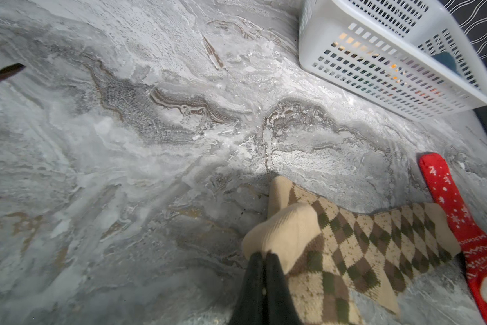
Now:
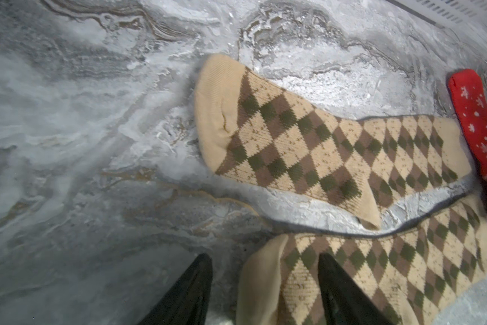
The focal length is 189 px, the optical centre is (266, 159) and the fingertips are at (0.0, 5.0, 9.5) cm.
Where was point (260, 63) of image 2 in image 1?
[277, 140]
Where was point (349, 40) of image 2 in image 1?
[340, 127]
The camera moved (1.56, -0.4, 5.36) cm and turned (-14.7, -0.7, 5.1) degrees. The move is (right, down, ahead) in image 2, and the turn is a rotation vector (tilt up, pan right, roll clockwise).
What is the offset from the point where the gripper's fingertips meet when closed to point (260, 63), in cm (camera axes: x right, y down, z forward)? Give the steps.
Same point in image 1: (277, 140)
Lens distortion: small, but non-square pixels can throw off triangulation
Depth by eye: about 15.7 cm
Right of the camera: about -0.5 cm
Down from the camera: about -7.5 cm
Offset = (right, down, depth) - fingertips = (-0.5, -7.5, 15.7) - (0.0, 5.0, 9.5) = (-0.5, -12.5, 6.2) cm
Between the fingers? no
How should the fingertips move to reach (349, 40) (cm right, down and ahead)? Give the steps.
Same point in image 1: (340, 127)
Lens distortion: small, but non-square pixels can throw off triangulation
Depth by eye: about 20.2 cm
Right of the camera: about 8.9 cm
Down from the camera: about -12.0 cm
Offset = (right, down, depth) - fingertips = (8.9, -12.0, 20.2) - (0.0, 5.0, 9.5) = (8.9, -17.0, 10.7) cm
Between the fingers? no
